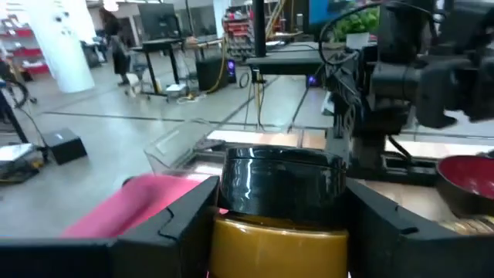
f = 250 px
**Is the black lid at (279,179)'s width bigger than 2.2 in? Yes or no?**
No

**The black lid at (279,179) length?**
About 1.6 in

